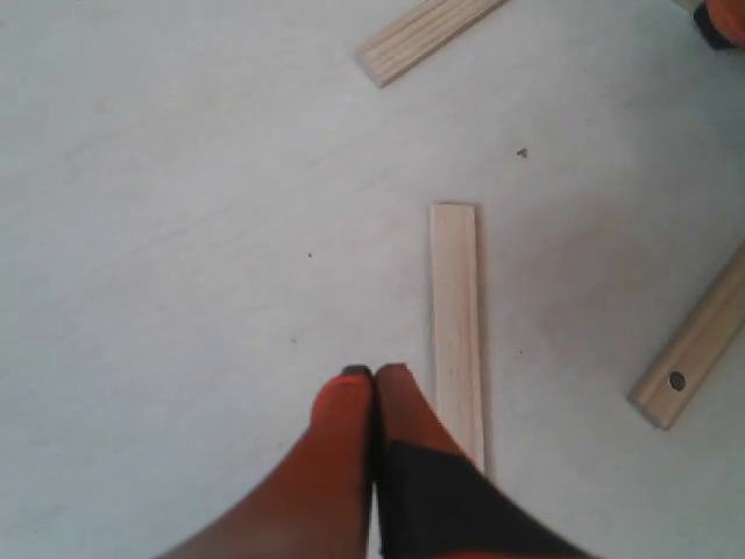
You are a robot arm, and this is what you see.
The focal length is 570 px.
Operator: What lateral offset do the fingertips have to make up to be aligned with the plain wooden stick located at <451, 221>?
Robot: Right by 30 millimetres.
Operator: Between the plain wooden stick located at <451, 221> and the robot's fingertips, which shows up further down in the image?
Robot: The robot's fingertips.
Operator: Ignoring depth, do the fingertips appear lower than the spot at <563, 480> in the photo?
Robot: No.
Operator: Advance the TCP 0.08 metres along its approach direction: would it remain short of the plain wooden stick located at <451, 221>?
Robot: Yes.
